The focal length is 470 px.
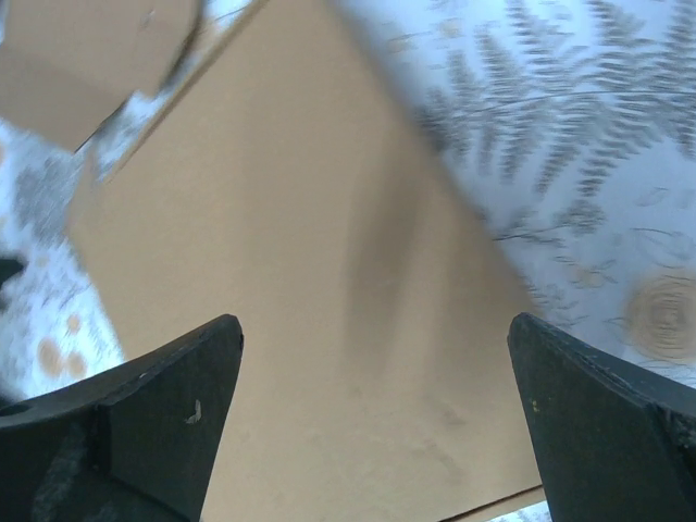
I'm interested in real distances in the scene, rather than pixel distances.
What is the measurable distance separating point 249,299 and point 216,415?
12.7cm

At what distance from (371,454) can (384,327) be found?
63 millimetres

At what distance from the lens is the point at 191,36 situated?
330 mm

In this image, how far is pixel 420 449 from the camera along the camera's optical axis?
212mm

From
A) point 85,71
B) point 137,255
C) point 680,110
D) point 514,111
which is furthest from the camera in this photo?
point 85,71

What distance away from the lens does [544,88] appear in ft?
0.75

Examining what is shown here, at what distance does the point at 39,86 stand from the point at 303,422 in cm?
35.9

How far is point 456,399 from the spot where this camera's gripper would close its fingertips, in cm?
8.0

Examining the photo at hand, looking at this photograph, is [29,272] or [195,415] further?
[29,272]

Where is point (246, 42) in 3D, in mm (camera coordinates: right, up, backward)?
(-50, 108, -236)

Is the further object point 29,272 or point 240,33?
point 29,272

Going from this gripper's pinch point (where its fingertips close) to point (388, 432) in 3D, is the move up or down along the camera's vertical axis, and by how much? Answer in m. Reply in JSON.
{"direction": "down", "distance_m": 0.060}

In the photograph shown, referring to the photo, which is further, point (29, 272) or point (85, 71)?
point (29, 272)

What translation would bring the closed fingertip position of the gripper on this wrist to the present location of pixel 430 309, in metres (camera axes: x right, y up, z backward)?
(0.028, -0.001, -0.057)

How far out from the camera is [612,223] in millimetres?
218

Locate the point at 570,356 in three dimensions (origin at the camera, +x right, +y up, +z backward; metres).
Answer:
(0.049, -0.021, -0.100)

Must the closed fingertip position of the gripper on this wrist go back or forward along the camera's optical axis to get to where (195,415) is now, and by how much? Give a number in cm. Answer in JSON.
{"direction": "back", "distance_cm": 3.6}

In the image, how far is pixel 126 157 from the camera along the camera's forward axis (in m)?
0.29

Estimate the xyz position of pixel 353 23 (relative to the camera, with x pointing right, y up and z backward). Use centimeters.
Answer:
(0.4, 13.8, -27.4)

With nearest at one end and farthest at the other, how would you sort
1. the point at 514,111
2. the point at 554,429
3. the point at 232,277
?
the point at 554,429 < the point at 514,111 < the point at 232,277

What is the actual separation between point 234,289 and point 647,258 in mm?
207

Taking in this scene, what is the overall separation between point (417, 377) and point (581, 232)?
10.8cm

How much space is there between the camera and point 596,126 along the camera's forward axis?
0.22m

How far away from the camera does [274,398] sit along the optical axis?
0.819 ft

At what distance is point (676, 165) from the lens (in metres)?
0.20

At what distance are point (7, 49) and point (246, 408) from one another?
0.41 metres

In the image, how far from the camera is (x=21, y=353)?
48.1 cm
